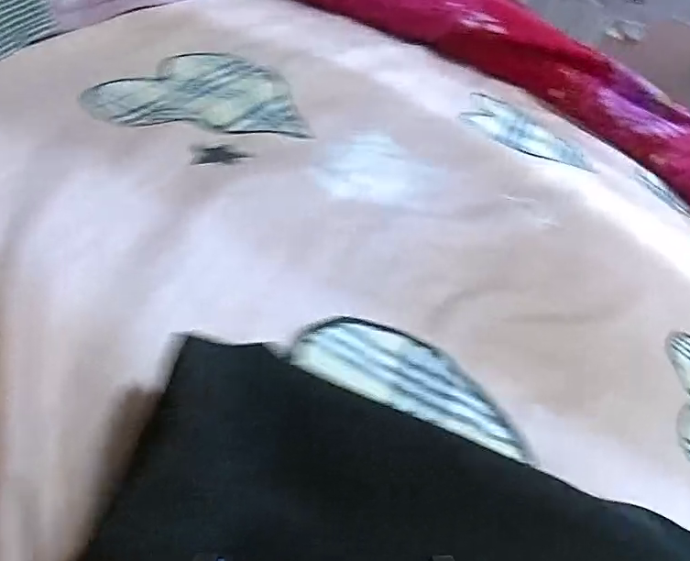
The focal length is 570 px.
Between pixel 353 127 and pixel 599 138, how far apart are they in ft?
1.92

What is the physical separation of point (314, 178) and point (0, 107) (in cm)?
26.6

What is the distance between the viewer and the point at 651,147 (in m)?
0.89

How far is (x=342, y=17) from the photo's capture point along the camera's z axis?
90.2 cm

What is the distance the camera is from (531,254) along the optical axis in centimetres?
49.8

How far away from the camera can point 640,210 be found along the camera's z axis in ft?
2.42

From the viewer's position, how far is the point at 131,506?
0.19 m

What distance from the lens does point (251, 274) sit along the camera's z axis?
329 mm

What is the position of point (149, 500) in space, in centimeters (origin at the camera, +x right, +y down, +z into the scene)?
(-7.4, 8.1, 19.3)

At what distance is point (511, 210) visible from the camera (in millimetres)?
549

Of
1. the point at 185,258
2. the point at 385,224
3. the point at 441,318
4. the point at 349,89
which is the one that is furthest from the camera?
the point at 349,89

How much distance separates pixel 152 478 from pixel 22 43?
489 millimetres

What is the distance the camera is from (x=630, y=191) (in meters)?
0.78

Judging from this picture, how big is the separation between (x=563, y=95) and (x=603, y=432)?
2.436 feet

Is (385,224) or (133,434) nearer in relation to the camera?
(133,434)

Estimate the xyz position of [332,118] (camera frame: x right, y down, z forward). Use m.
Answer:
(-0.011, -0.163, 0.552)

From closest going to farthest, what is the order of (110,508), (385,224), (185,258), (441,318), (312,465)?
(110,508) < (312,465) < (185,258) < (441,318) < (385,224)

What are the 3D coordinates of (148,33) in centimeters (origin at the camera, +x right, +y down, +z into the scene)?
(-22.0, -30.4, 59.9)

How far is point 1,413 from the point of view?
0.671ft

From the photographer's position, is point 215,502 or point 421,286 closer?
point 215,502

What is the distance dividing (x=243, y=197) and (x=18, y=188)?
0.500 ft

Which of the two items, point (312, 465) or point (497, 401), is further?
point (497, 401)

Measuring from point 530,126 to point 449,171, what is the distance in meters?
0.32
